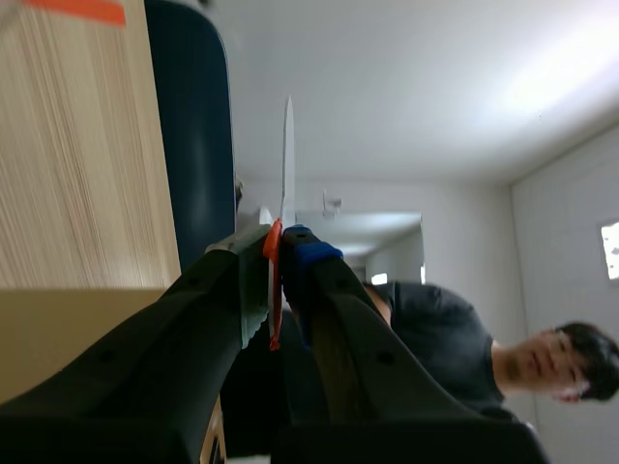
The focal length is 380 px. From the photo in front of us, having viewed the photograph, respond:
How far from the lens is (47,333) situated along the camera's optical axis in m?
0.178

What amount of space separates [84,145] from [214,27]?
0.925 feet

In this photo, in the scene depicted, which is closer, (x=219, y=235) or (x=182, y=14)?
(x=182, y=14)

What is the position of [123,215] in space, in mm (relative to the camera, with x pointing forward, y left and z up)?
(372, 190, 14)

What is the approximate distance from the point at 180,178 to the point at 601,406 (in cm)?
240.7

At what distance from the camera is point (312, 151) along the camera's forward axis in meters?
2.214

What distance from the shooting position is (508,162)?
234.0 centimetres

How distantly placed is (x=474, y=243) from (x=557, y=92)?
1.251 meters

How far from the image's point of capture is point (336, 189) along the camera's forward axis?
2.696m

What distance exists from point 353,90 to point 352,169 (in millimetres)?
895

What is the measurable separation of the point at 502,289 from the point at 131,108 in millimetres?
2692

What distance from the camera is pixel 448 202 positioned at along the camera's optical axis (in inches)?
105.87

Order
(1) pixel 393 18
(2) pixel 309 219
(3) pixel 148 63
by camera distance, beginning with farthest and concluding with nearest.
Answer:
(2) pixel 309 219 → (1) pixel 393 18 → (3) pixel 148 63

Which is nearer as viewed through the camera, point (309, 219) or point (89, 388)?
point (89, 388)

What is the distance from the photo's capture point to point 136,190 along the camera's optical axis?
0.404 m

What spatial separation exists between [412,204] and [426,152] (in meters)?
0.549

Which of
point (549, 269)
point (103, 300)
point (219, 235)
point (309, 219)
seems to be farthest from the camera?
point (309, 219)

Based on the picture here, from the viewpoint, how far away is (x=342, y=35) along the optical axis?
1.276 m

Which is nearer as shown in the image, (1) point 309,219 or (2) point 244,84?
(2) point 244,84

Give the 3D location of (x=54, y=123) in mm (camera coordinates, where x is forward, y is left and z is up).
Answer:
(264, 184, 75)

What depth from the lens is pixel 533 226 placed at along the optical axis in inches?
96.59

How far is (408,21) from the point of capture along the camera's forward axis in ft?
3.968

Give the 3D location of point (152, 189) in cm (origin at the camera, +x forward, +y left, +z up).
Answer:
(44.9, 19.4, 4.7)
